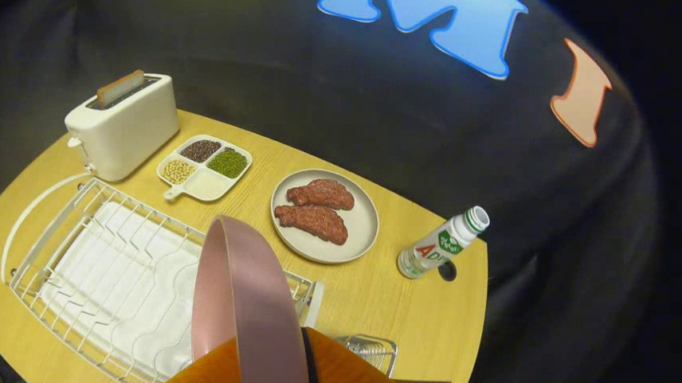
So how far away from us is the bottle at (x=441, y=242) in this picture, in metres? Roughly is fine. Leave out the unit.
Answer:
0.36
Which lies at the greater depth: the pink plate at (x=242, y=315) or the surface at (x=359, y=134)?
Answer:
surface at (x=359, y=134)
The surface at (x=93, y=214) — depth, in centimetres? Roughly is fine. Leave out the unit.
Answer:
29
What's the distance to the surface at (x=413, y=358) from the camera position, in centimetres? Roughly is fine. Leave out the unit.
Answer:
32
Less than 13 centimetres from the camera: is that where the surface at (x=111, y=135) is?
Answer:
nope
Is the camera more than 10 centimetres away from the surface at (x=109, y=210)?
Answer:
yep
